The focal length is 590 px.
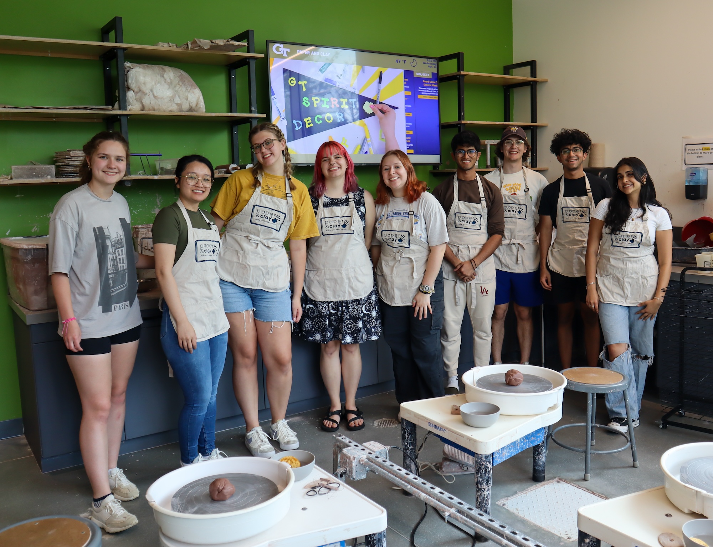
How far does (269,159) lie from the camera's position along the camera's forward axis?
112 inches

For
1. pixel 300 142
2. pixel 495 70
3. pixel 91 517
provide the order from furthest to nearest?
1. pixel 495 70
2. pixel 300 142
3. pixel 91 517

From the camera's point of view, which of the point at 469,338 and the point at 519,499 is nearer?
the point at 519,499

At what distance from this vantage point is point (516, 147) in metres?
3.68

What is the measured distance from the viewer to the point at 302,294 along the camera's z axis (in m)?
3.23

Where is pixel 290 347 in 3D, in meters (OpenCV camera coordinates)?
(-0.34, 0.38, 3.04)

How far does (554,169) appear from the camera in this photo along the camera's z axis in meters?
5.03

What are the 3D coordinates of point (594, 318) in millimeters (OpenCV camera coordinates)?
(1480, 279, 3666)

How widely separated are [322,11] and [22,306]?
2.78 metres

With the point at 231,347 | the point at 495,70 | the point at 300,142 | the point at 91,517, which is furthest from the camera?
the point at 495,70

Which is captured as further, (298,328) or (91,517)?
(298,328)

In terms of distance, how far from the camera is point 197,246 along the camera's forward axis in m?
2.50

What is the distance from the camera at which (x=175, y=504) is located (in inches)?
56.3

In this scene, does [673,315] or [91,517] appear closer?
[91,517]

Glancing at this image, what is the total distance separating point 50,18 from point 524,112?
3732 millimetres

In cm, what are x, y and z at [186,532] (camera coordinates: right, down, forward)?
(-37, 57, 130)

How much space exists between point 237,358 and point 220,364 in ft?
0.90

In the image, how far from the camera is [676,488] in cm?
132

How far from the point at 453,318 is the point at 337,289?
32.2 inches

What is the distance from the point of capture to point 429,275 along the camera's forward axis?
3146 mm

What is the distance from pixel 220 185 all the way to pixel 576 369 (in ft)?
7.95

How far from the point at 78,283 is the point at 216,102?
1.90 m

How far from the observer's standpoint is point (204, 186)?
8.32 feet
